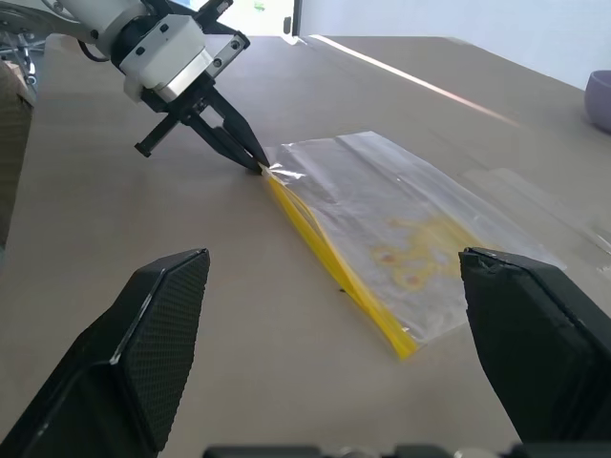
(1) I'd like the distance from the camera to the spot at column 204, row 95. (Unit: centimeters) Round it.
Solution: about 28 centimeters
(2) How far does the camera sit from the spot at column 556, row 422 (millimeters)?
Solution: about 64 millimeters
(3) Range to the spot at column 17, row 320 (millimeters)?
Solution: about 191 millimeters
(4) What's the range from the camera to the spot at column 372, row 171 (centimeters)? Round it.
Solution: about 34 centimeters
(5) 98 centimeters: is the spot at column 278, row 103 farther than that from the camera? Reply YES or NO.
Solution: NO
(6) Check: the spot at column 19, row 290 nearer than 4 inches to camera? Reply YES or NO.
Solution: NO
